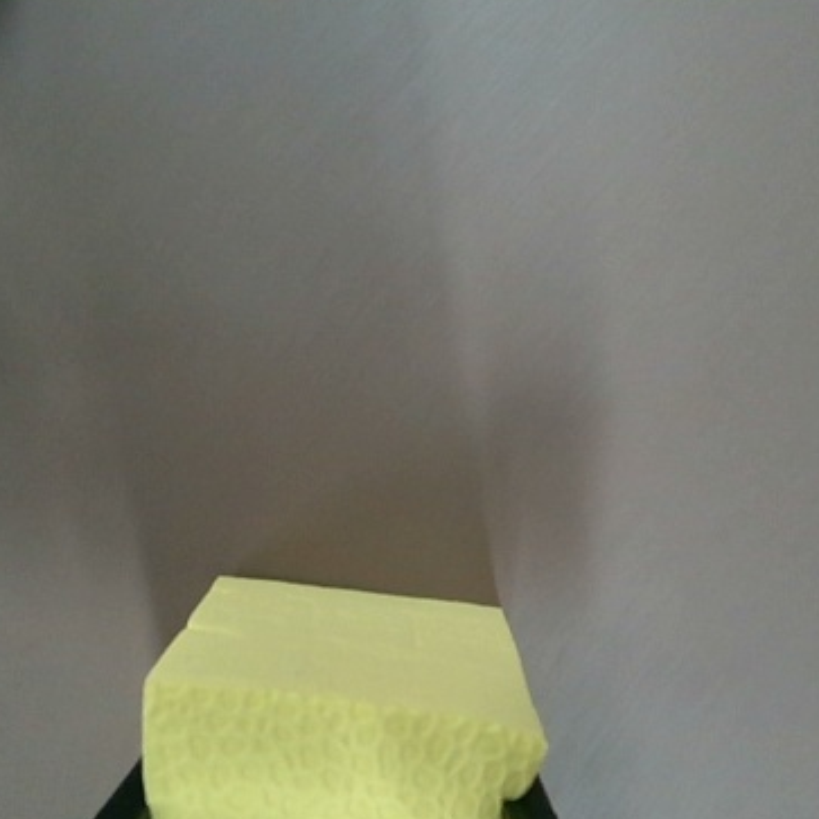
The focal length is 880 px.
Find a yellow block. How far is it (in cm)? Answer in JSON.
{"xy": [344, 736], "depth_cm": 12.7}
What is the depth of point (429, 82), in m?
0.17
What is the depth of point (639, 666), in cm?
18.7
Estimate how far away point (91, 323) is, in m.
0.18
